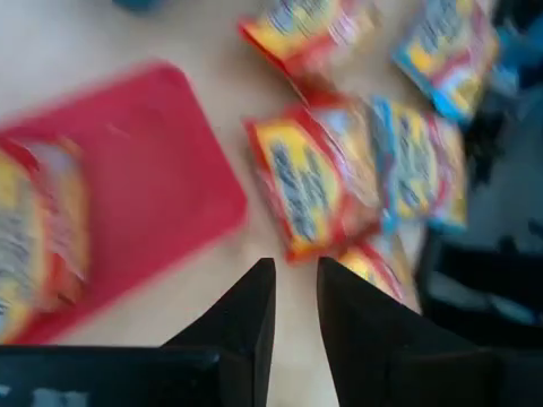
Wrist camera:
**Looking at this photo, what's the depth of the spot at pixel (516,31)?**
50.6 cm.

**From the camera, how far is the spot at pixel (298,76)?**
32.3 cm.

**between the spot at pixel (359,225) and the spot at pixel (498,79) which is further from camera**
The spot at pixel (498,79).

